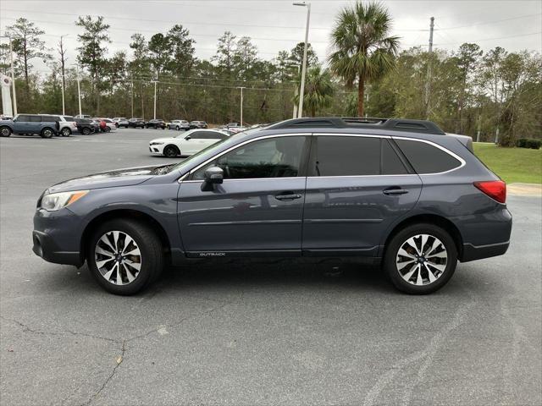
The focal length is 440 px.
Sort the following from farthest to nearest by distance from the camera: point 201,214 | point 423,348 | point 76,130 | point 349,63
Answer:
point 76,130
point 349,63
point 201,214
point 423,348

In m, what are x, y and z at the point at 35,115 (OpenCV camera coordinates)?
(-18.39, -6.86, 34.78)

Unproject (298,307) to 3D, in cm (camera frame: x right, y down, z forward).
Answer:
(26, 99, 420)

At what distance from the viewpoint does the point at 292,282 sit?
15.9ft

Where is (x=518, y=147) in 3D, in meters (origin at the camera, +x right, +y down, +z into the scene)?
(18.28, -4.09, 32.81)

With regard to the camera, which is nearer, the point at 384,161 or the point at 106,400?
the point at 106,400

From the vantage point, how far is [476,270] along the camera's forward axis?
548 cm

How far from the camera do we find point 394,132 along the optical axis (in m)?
4.61

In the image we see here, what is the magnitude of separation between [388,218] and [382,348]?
53.8 inches

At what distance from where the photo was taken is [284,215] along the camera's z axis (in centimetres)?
429

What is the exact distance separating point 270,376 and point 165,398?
0.71m

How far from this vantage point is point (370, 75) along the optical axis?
74.4 feet

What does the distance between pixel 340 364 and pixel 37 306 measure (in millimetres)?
2796

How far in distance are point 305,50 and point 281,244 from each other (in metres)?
24.8

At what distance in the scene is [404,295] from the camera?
4551 mm

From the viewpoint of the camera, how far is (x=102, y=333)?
3.61 meters

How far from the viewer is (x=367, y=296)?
4.50 m

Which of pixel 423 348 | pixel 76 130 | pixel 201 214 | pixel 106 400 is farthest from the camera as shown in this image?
pixel 76 130

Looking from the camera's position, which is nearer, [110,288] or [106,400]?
[106,400]

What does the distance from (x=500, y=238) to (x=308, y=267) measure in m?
2.11

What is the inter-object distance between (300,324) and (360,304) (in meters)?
0.77

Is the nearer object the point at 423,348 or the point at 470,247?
the point at 423,348

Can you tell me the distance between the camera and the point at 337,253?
445 cm
